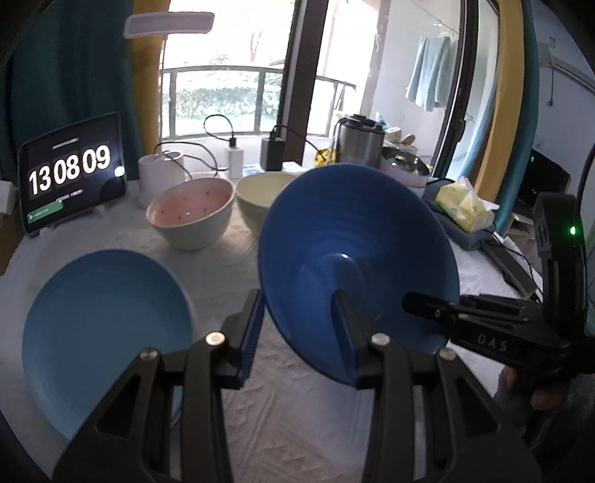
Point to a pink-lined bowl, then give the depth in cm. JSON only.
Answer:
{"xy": [191, 215], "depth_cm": 31.1}

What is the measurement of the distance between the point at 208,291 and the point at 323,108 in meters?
2.330

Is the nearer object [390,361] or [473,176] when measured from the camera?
[390,361]

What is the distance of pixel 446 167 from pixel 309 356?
123.8 centimetres

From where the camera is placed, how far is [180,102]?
145.8cm

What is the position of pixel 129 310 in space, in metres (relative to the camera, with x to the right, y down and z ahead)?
(-0.161, 0.069, 0.171)

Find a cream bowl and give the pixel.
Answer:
(260,197)

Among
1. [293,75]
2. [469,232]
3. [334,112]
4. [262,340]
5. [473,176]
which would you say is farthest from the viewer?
[334,112]

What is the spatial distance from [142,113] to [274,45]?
1801mm

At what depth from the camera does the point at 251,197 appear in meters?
0.327

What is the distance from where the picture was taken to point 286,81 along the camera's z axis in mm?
503

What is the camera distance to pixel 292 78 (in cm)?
47.9

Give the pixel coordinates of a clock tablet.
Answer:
(72, 173)

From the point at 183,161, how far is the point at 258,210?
235 millimetres

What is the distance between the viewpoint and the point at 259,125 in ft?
6.174

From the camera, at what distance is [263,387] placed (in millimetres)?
155

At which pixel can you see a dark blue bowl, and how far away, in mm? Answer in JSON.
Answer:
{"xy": [357, 256], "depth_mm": 209}

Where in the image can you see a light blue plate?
(108, 330)

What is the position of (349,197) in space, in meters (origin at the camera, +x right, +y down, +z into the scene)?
(0.048, -0.038, 0.194)

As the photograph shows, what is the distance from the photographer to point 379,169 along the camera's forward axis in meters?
0.405

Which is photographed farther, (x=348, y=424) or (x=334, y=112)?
(x=334, y=112)

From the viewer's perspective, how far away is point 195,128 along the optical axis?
1659 millimetres
